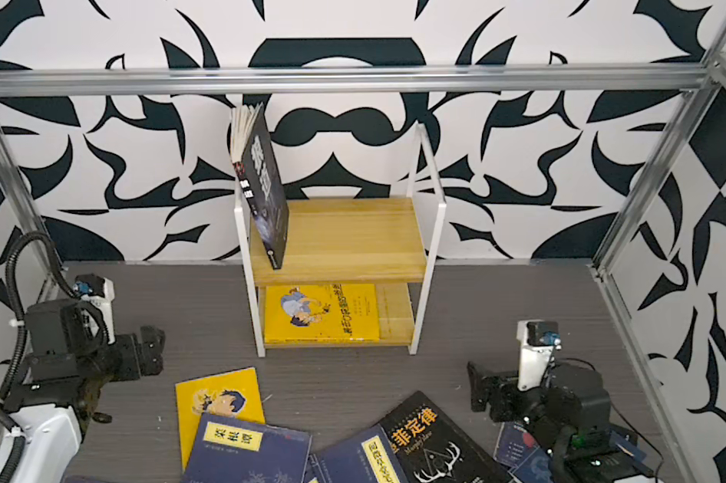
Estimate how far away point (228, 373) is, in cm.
101.3
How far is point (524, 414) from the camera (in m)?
0.751
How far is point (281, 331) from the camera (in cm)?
106.6
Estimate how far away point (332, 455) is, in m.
0.939
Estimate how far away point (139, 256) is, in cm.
127.5
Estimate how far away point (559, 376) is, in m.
0.668
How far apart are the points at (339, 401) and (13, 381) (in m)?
0.545
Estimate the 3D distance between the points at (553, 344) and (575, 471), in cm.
15.8
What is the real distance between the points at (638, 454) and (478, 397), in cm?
34.5
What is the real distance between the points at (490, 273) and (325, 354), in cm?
44.1
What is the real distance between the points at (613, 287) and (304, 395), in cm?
75.3
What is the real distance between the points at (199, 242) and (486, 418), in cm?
68.0
